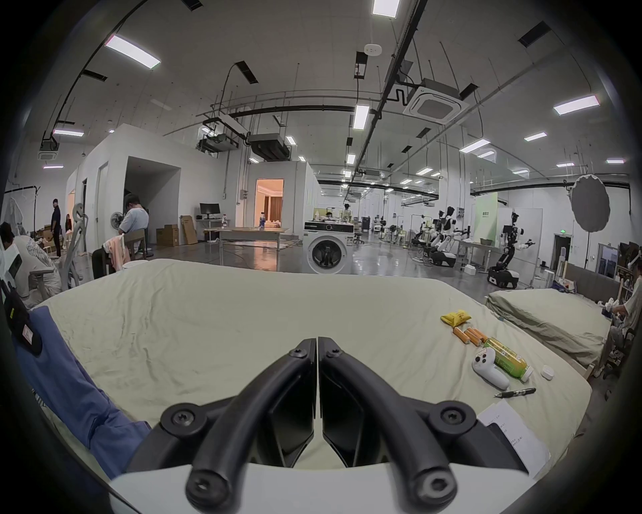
Operator: What's the camera depth reading for the spot at pixel <448, 145>?
a: 17 feet b: 11 feet
Robot: a
Operator: From the camera, how far is the spot at pixel <328, 229>?
a: 13 feet b: 7 feet
Robot: b
Operator: I'd like to know which is nearer the camera: the spot at pixel <361, 311> or the spot at pixel <211, 207>.
a: the spot at pixel <211, 207> b: the spot at pixel <361, 311>
Robot: b
Operator: Give the 3D distance separating the spot at pixel <328, 229> and the spot at pixel <381, 157>.
a: 26 feet b: 40 feet
Robot: a
Operator: Which one is closer up, the spot at pixel <381, 157> or the spot at pixel <275, 180>?
a: the spot at pixel <381, 157> b: the spot at pixel <275, 180>
Robot: b
